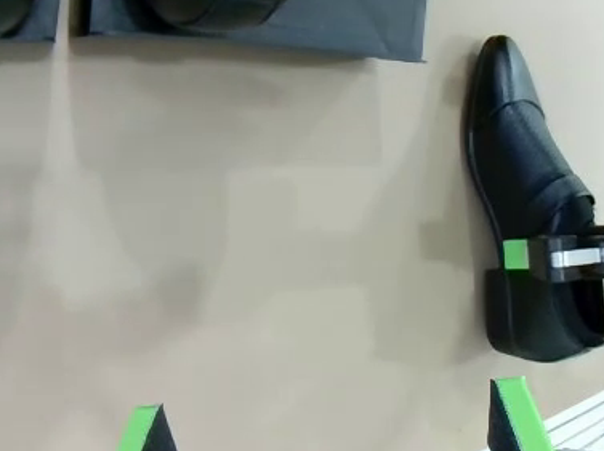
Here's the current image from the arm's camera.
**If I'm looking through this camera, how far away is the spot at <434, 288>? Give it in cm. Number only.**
45.4

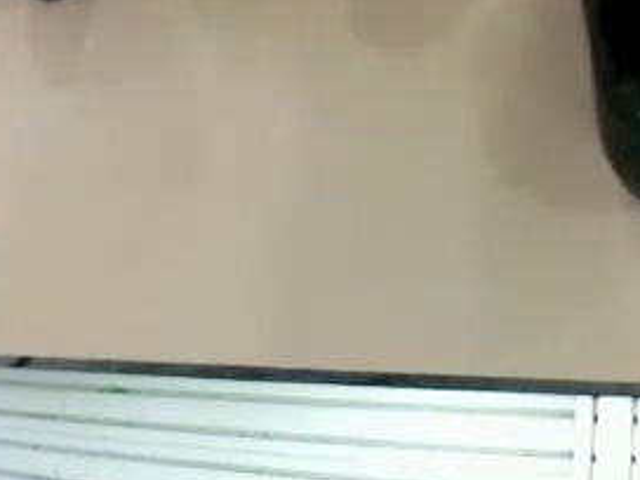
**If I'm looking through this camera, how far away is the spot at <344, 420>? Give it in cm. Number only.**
67.5

